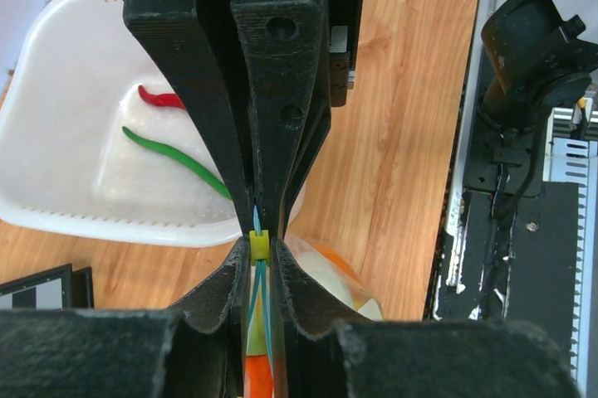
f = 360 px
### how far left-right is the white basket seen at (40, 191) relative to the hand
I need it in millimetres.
Best guess: 246 mm to the left.

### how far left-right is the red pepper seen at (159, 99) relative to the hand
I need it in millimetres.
Best guess: 148 mm to the left.

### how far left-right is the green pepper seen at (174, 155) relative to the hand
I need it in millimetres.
Best guess: 118 mm to the left.

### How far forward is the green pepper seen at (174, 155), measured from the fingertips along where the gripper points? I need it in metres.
Something like 0.263 m.

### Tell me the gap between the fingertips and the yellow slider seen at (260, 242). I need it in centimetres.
I estimate 0.8 cm.

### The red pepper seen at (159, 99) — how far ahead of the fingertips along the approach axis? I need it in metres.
0.348 m forward.

